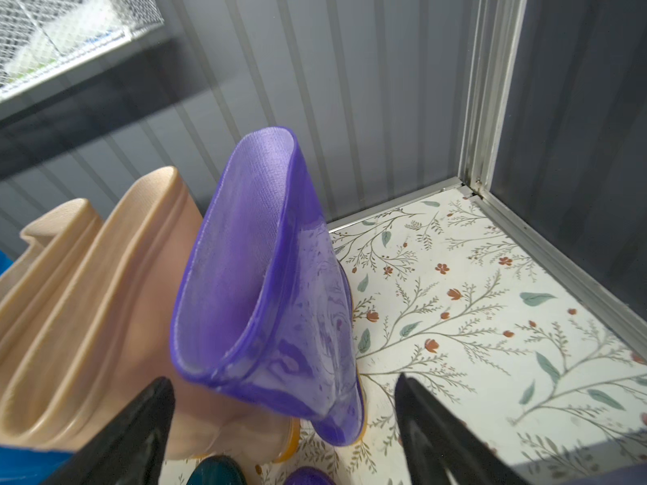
what's the real distance the spot at pixel (609, 321) to the spot at pixel (142, 270)
[A] 87.3 centimetres
[B] 44.9 centimetres
[C] 23.1 centimetres
[D] 169.9 centimetres
B

what's the real distance the spot at pixel (502, 173) to the spot at pixel (596, 389)
[A] 58.1 centimetres
[B] 206.2 centimetres
[C] 30.9 centimetres
[D] 109.5 centimetres
C

what's the real distance the spot at pixel (561, 254) to the spot at pixel (263, 350)
[A] 24.9 centimetres
[B] 48.5 centimetres
[C] 184.3 centimetres
[D] 94.6 centimetres
B

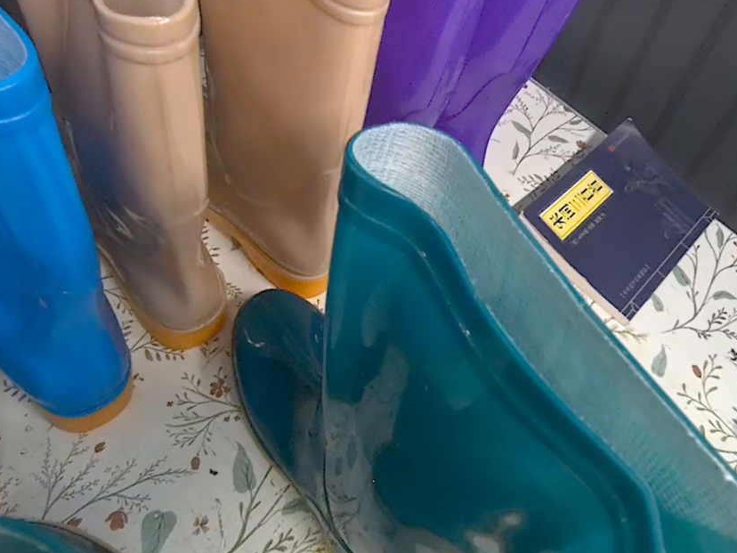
what's the real distance the spot at pixel (635, 25) to the spot at pixel (454, 48)
[A] 20.0 centimetres
[B] 37.3 centimetres
[C] 69.7 centimetres
B

what's the real distance the spot at pixel (720, 419) to the spot at pixel (106, 306)
[A] 65.6 centimetres
[B] 30.8 centimetres
[C] 44.9 centimetres
[D] 95.8 centimetres
C

what's the real distance the spot at pixel (375, 491) to the spot at pixel (342, 452)
[A] 0.9 centimetres
[B] 0.5 centimetres
[C] 1.5 centimetres
[D] 2.5 centimetres
D

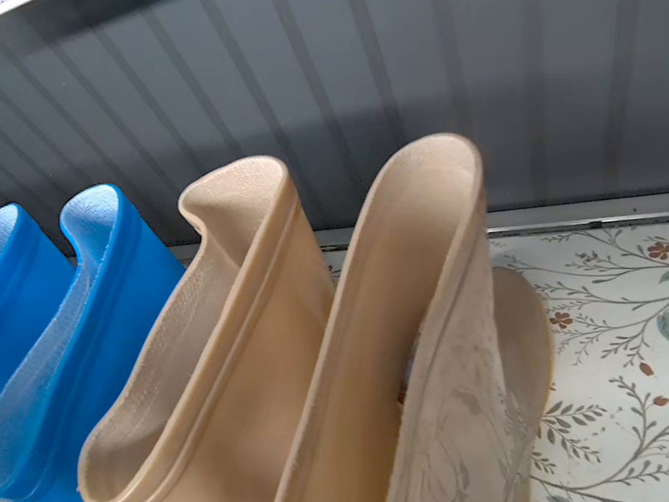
what's the real distance the spot at pixel (160, 168) to the spot at pixel (308, 94)
[A] 21.0 centimetres
[B] 79.8 centimetres
[C] 10.7 centimetres
[D] 40.9 centimetres
A

what's the real distance the spot at pixel (278, 352) to the spot at pixel (426, 345)
[A] 4.0 centimetres
[B] 8.6 centimetres
[C] 38.7 centimetres
[D] 18.2 centimetres
B

what's the real distance the spot at pixel (309, 60) to the spot at pixel (166, 28)
[A] 19.4 centimetres
[B] 4.9 centimetres
[C] 12.3 centimetres
[D] 7.8 centimetres
C

